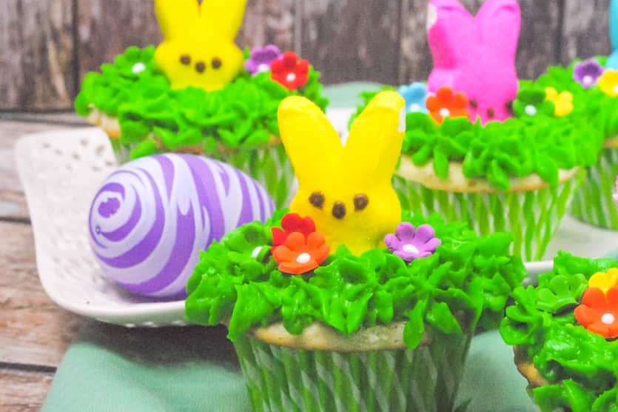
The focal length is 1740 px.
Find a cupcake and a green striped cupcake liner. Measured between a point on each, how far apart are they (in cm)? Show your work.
Cupcake: pixel (351, 294), depth ~ 45.0 cm
Green striped cupcake liner: pixel (353, 393), depth ~ 46.0 cm
Offset in the image plane ~ 2.6 cm
Depth offset = 46.0 - 45.0 = 1.0 cm
Total distance = sqrt(offset in the image plane**2 + depth offset**2) = sqrt(2.6**2 + 1.0**2) = 2.8 cm
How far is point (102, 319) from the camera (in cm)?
49.8
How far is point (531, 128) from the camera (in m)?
0.576
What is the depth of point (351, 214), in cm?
47.2
